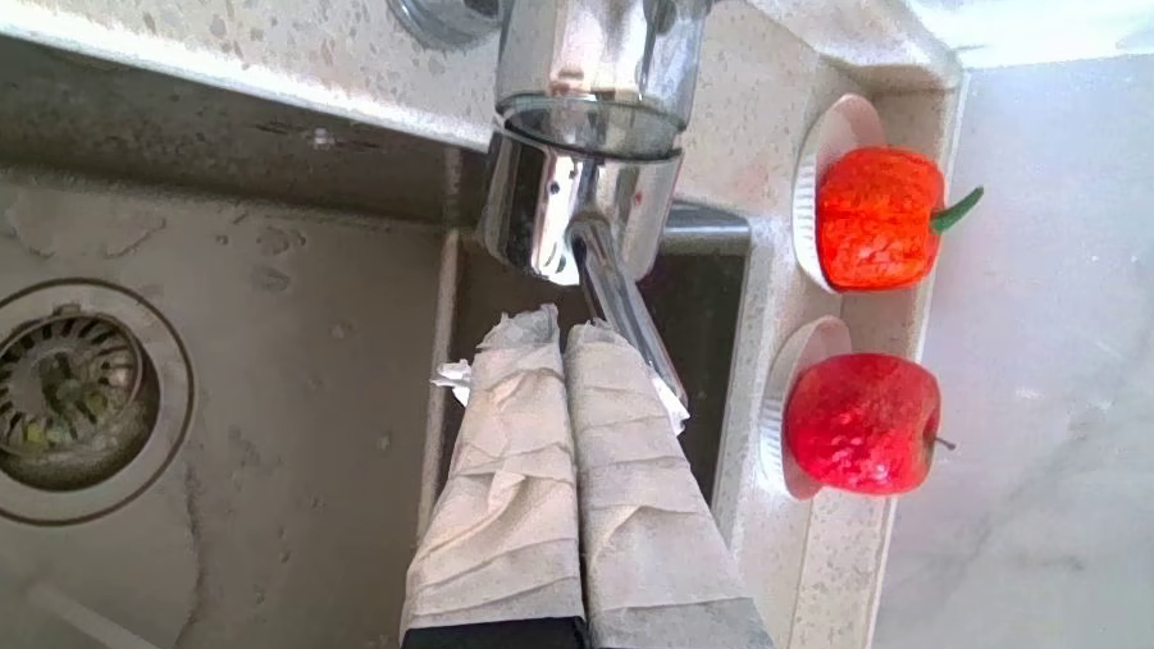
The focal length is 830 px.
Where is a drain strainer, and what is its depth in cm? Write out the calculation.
Pixel: (64, 398)
Endpoints: (65, 280), (65, 522)
Span in the image = 522 - 280 = 242 px
True span: about 11.0 cm
Distance = focal length * true span / span in the image = 830 * 11.0 / 242 = 37.7 cm
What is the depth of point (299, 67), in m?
0.192
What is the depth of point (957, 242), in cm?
46.9
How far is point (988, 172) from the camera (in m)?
0.458
